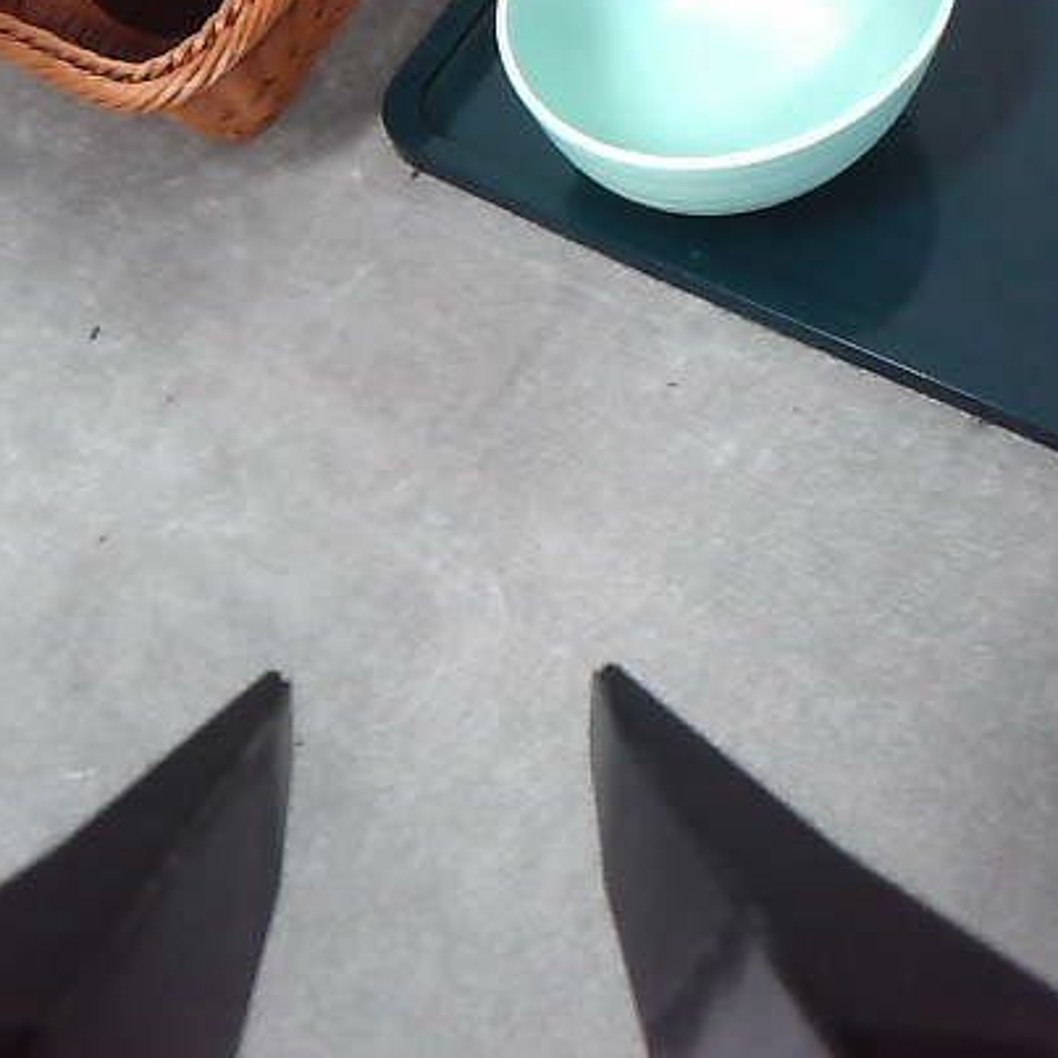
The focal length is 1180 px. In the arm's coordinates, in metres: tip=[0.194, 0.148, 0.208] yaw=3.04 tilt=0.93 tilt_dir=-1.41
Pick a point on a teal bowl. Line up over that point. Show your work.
Teal bowl: at (725, 1)
Going straight down, the gripper lands at: (696, 924)
Gap right in the picture: about 0.040 m
Gap up in the picture: about 0.260 m
Picture right, in the arm's axes = (cos(yaw), sin(yaw)) = (cos(3.04), sin(3.04)) = (-0.995, 0.101)
Picture up, in the arm's axes = (-sin(yaw), cos(yaw)) = (-0.101, -0.995)
Move = gap right * picture right + gap up * picture up = 0.040 * (-0.995, 0.101) + 0.260 * (-0.101, -0.995) = (-0.066, -0.255) m
Target = tip + move = (0.194, 0.148) + (-0.066, -0.255) = (0.128, -0.107) m
Distance to move = sqrt((-0.066)^2 + (-0.255)^2) = 0.263 m
Lined up to begin with (within 0.02 m)? 0.263 >= 0.02, so no
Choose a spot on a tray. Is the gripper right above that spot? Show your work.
Tray: at (1035, 255)
Going straight down, the gripper lands at: (696, 924)
Gap right in the picture: about 0.108 m
Gap up in the picture: about 0.162 m
Picture right, in the arm's axes = (cos(yaw), sin(yaw)) = (cos(3.04), sin(3.04)) = (-0.995, 0.101)
Picture up, in the arm's axes = (-sin(yaw), cos(yaw)) = (-0.101, -0.995)
Move = gap right * picture right + gap up * picture up = 0.108 * (-0.995, 0.101) + 0.162 * (-0.101, -0.995) = (-0.124, -0.150) m
Target = tip + move = (0.194, 0.148) + (-0.124, -0.150) = (0.070, -0.002) m
Distance to move = sqrt((-0.124)^2 + (-0.150)^2) = 0.195 m
Lined up (within 0.02 m)? 0.195 >= 0.02, so no
